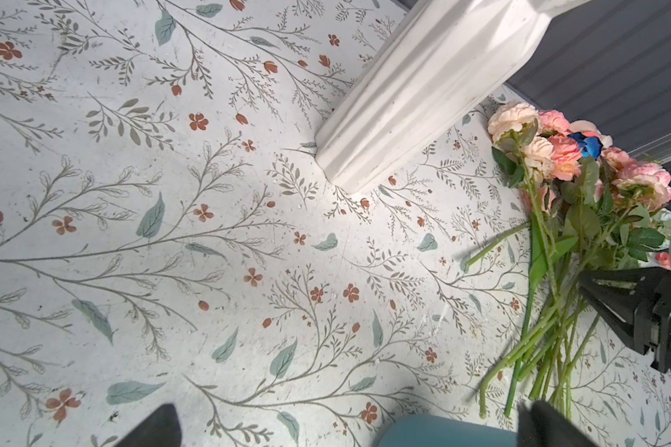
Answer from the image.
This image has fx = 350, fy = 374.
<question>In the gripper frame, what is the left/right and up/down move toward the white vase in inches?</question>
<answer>right 2.9 inches, then up 3.4 inches</answer>
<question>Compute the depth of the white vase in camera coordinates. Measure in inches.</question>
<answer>8.4 inches</answer>
